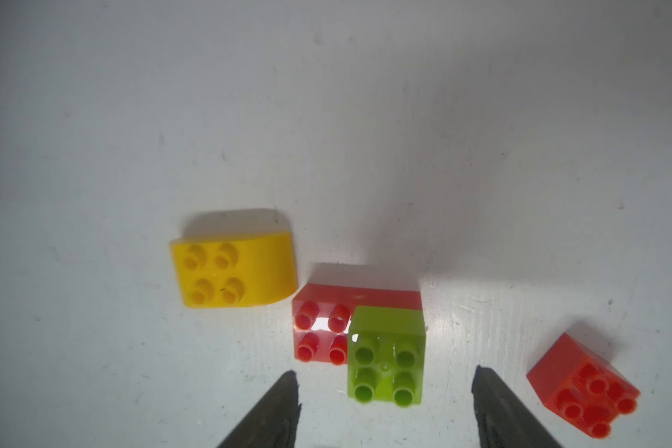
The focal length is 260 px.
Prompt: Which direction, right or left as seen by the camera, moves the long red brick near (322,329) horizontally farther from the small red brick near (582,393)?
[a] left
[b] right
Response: [a]

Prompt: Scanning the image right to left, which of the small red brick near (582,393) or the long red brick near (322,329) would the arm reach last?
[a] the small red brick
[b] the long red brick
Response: [b]

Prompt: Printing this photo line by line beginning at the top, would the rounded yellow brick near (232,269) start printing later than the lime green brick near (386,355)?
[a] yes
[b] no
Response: [b]

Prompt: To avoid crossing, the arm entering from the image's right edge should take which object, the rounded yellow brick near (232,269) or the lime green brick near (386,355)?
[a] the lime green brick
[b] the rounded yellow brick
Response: [a]

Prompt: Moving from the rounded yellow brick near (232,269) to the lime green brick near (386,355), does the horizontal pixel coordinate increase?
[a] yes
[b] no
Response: [a]

